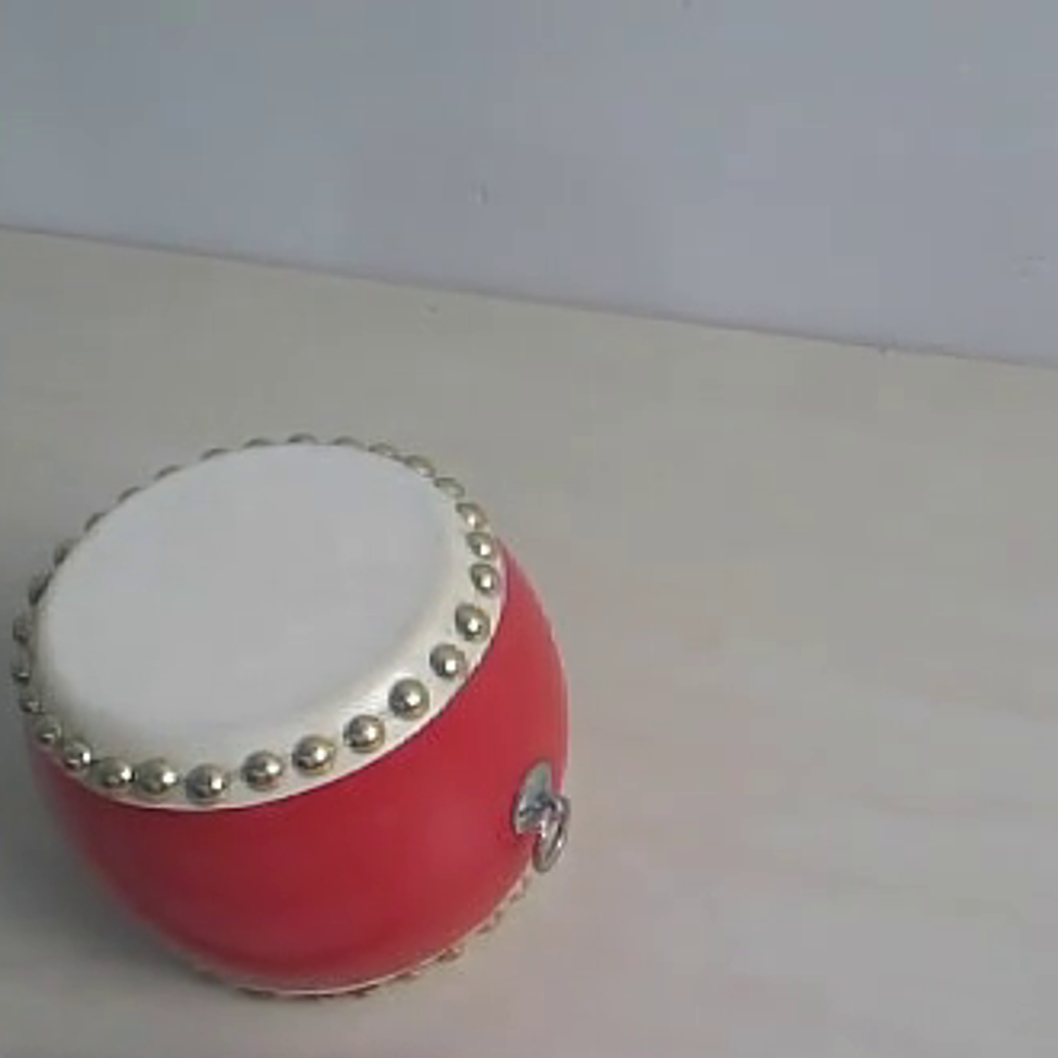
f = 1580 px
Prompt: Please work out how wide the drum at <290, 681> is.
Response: ~13.1 centimeters.

